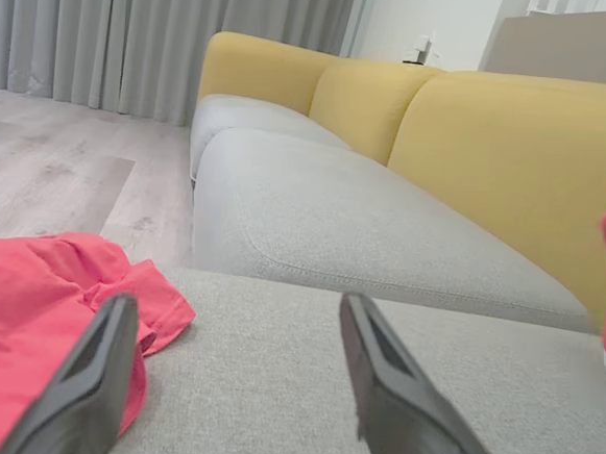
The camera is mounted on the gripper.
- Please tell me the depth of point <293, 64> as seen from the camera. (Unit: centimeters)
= 284.9
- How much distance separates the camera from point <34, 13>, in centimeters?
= 328.5
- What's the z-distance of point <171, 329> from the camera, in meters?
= 0.325
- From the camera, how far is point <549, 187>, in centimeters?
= 103.4
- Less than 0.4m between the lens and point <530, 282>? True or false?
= false
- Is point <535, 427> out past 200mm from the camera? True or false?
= true
